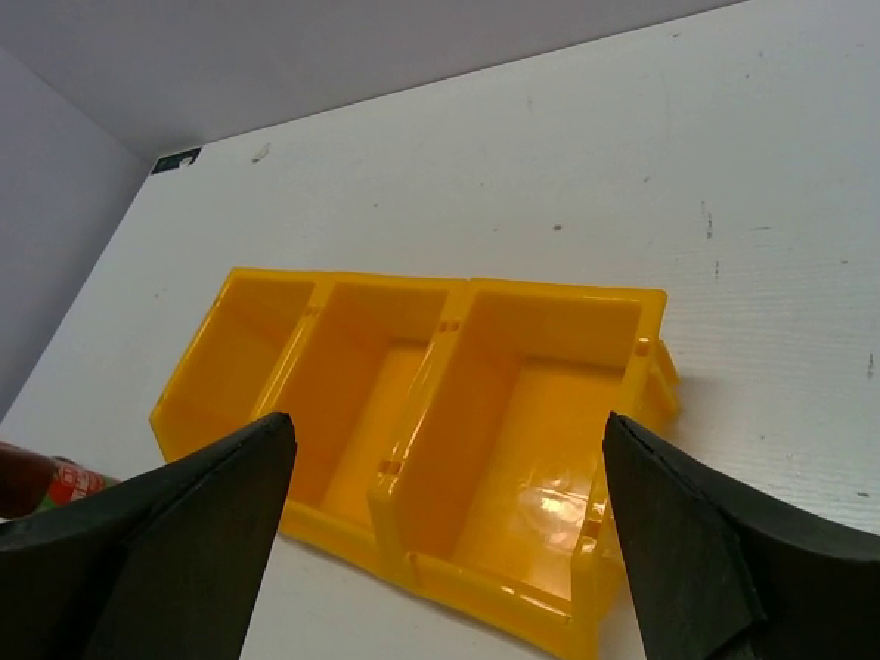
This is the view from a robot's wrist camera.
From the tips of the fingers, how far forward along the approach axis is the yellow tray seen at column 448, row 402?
about 11.1cm
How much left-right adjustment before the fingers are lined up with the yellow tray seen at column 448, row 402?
left: 0.9cm
